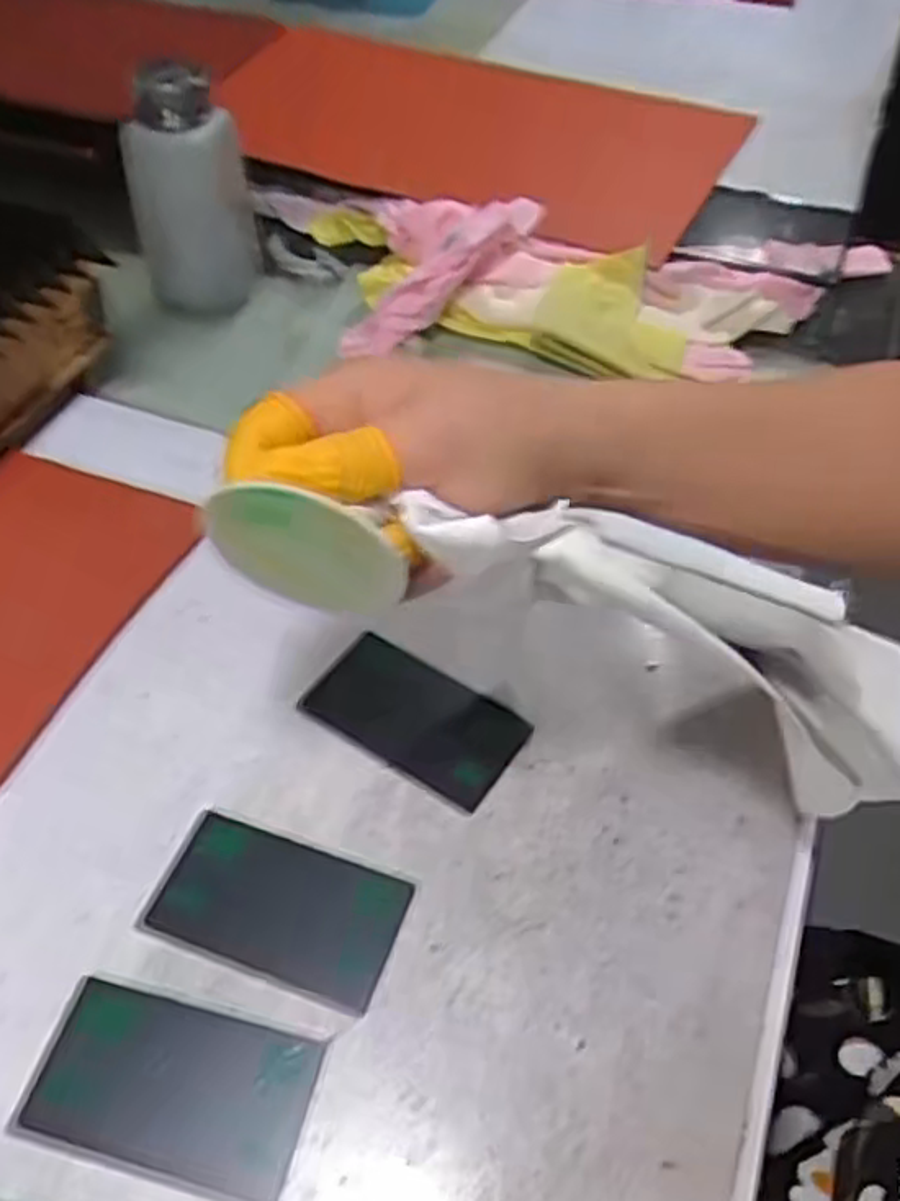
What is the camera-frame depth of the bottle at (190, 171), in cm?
53.3
